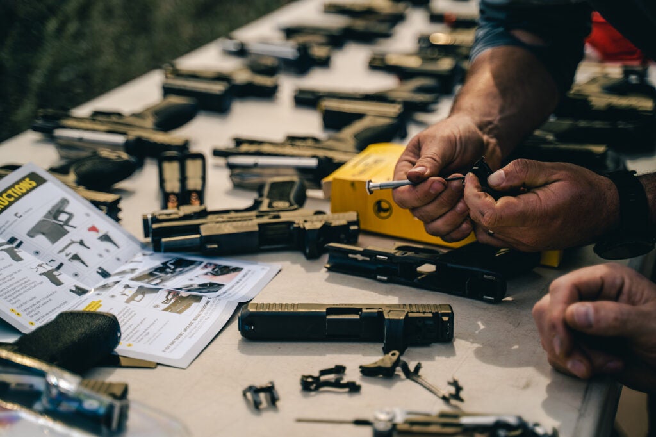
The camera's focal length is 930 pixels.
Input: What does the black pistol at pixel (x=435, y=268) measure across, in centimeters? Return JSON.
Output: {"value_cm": 3.4}
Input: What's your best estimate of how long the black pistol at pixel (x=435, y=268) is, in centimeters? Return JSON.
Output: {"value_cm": 17.9}
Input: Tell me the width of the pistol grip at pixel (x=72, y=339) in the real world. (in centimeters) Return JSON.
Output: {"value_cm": 4.6}
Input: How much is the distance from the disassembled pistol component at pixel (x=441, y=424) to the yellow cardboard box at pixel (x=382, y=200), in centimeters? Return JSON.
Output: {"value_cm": 32.6}
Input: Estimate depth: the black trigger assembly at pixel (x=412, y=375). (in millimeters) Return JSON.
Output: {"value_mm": 685}
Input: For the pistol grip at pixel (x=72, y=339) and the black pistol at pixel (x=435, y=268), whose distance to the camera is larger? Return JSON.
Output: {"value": "black pistol"}
